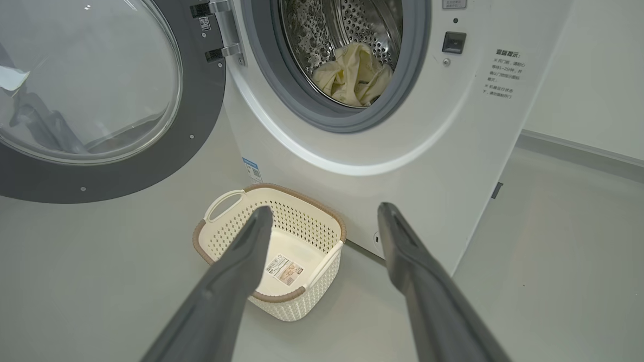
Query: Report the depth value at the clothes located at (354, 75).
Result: 538 mm.
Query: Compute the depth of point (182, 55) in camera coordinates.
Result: 434 mm.
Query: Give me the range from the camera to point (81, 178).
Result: 433 mm.
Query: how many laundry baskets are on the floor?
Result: There is one laundry basket on the floor.
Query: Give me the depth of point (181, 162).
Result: 530 mm.
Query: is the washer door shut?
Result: No, it's open.
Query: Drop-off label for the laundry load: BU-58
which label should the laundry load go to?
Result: BU-58
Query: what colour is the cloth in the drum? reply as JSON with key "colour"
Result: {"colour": "pale yellow"}
